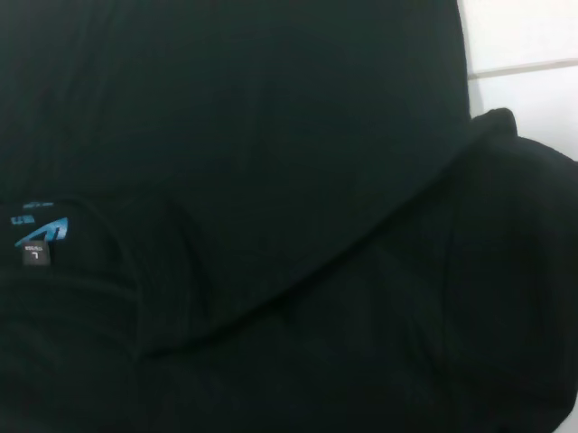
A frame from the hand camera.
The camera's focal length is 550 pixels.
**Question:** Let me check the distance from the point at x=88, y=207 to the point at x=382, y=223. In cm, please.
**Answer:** 17.8

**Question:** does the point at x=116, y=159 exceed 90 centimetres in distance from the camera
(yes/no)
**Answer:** no

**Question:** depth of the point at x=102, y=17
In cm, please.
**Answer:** 42.8

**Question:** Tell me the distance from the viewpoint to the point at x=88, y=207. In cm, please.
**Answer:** 32.9

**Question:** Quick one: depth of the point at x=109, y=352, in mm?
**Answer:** 276

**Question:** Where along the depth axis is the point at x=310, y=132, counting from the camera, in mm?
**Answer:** 304

